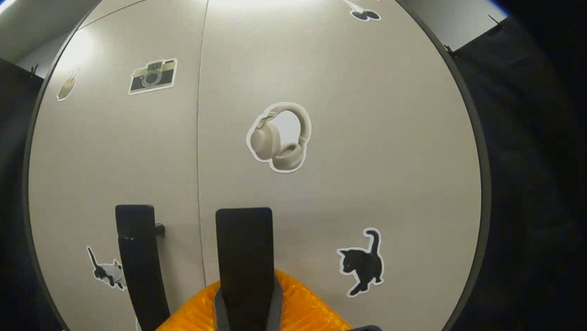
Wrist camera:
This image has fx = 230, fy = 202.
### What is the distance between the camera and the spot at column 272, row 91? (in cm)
17.1

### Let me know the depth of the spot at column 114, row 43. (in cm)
17.2

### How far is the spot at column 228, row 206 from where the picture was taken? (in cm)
15.3

